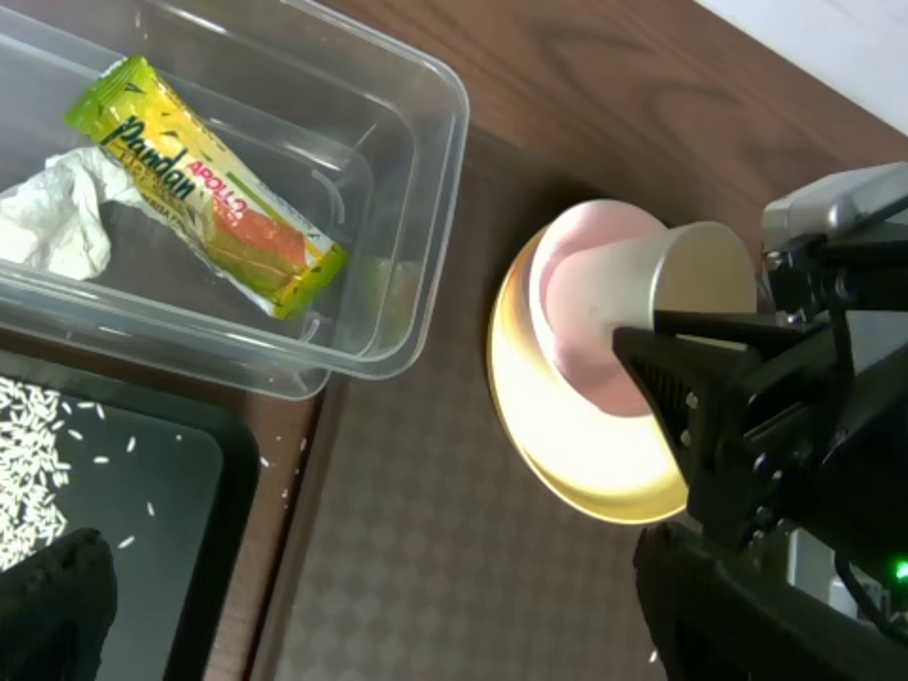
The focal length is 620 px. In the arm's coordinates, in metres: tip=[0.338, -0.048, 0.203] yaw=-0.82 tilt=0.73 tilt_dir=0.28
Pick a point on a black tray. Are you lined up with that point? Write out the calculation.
Black tray: pixel (188, 471)
Spot straight below the gripper: (199, 487)
Gap right in the image ≈ -0.006 m
Gap up in the image ≈ 0.007 m
Image right, in the arm's axes = (cos(yaw), sin(yaw)) = (cos(-0.82), sin(-0.82)) = (0.682, -0.731)
Image up, in the arm's axes = (-sin(yaw), cos(yaw)) = (0.731, 0.682)
Move = gap right * image right + gap up * image up = -0.006 * (0.682, -0.731) + 0.007 * (0.731, 0.682) = (0.001, 0.009) m
New position = tip + move = (0.338, -0.048) + (0.001, 0.009) = (0.339, -0.039) m
Distance to move = sqrt(0.001^2 + 0.009^2) = 0.009 m
Lined up (within 0.02 m)? 0.009 < 0.02, so yes
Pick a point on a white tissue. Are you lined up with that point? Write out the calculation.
White tissue: pixel (40, 229)
Spot straight below the gripper: (199, 487)
Gap right in the image ≈ -0.073 m
Gap up in the image ≈ 0.104 m
Image right, in the arm's axes = (cos(yaw), sin(yaw)) = (cos(-0.82), sin(-0.82)) = (0.682, -0.731)
Image up, in the arm's axes = (-sin(yaw), cos(yaw)) = (0.731, 0.682)
Move = gap right * image right + gap up * image up = -0.073 * (0.682, -0.731) + 0.104 * (0.731, 0.682) = (0.026, 0.124) m
New position = tip + move = (0.338, -0.048) + (0.026, 0.124) = (0.364, 0.076) m
Distance to move = sqrt(0.026^2 + 0.124^2) = 0.127 m
Lined up (within 0.02 m)? 0.127 >= 0.02, so no
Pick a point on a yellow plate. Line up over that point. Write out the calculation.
Yellow plate: pixel (600, 456)
Spot straight below the gripper: (199, 487)
Gap right in the image ≈ 0.232 m
Gap up in the image ≈ 0.015 m
Image right, in the arm's axes = (cos(yaw), sin(yaw)) = (cos(-0.82), sin(-0.82)) = (0.682, -0.731)
Image up, in the arm's axes = (-sin(yaw), cos(yaw)) = (0.731, 0.682)
Move = gap right * image right + gap up * image up = 0.232 * (0.682, -0.731) + 0.015 * (0.731, 0.682) = (0.169, -0.159) m
New position = tip + move = (0.338, -0.048) + (0.169, -0.159) = (0.507, -0.207) m
Distance to move = sqrt(0.169^2 + (-0.159)^2) = 0.232 m
Lined up already (within 0.02 m)? 0.232 >= 0.02, so no
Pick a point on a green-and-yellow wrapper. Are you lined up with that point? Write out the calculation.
Green-and-yellow wrapper: pixel (209, 197)
Spot straight below the gripper: (199, 487)
Gap right in the image ≈ -0.006 m
Gap up in the image ≈ 0.134 m
Image right, in the arm's axes = (cos(yaw), sin(yaw)) = (cos(-0.82), sin(-0.82)) = (0.682, -0.731)
Image up, in the arm's axes = (-sin(yaw), cos(yaw)) = (0.731, 0.682)
Move = gap right * image right + gap up * image up = -0.006 * (0.682, -0.731) + 0.134 * (0.731, 0.682) = (0.094, 0.096) m
New position = tip + move = (0.338, -0.048) + (0.094, 0.096) = (0.432, 0.048) m
Distance to move = sqrt(0.094^2 + 0.096^2) = 0.134 m
Lined up (within 0.02 m)? 0.134 >= 0.02, so no
